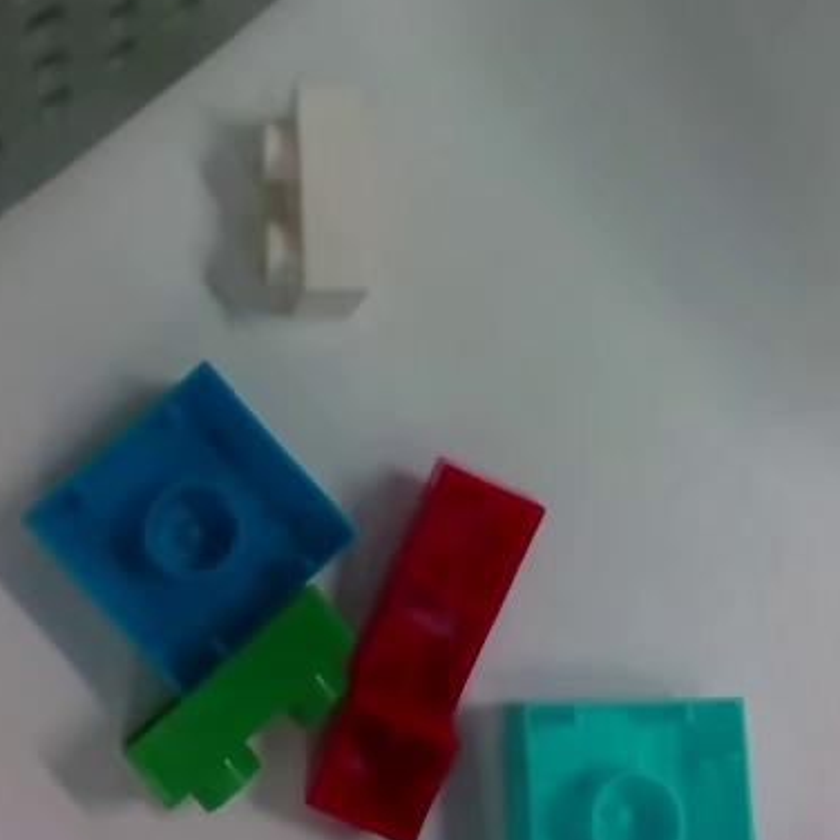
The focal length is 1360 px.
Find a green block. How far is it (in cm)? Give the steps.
Location: (291, 669)
Opposite edges: (155, 790), (346, 628)
Apparent size = sqrt((346 - 155)^2 + (790 - 628)^2) = 250 px
Physical size ≈ 3.1 cm
Distance from the camera = focal length * physical size / apparent size = 1360 * 3.1 / 250 = 16.9 cm
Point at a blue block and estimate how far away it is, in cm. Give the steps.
Location: (191, 528)
Opposite edges: (103, 607), (280, 450)
Apparent size = sqrt((280 - 103)^2 + (607 - 450)^2) = 237 px
Physical size ≈ 3.1 cm
Distance from the camera = focal length * physical size / apparent size = 1360 * 3.1 / 237 = 17.8 cm
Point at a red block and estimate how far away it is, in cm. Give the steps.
Location: (389, 745)
Opposite edges: (362, 631), (469, 670)
Apparent size = sqrt((469 - 362)^2 + (670 - 631)^2) = 114 px
Physical size ≈ 1.5 cm
Distance from the camera = focal length * physical size / apparent size = 1360 * 1.5 / 114 = 17.9 cm
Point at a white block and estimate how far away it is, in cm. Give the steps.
Location: (316, 153)
Opposite edges: (317, 88), (317, 313)
Apparent size = 313 - 88 = 225 px
Physical size ≈ 3.2 cm
Distance from the camera = focal length * physical size / apparent size = 1360 * 3.2 / 225 = 19.3 cm
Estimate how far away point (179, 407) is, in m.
0.184
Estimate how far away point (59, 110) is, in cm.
16.5
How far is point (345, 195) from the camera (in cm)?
19.1
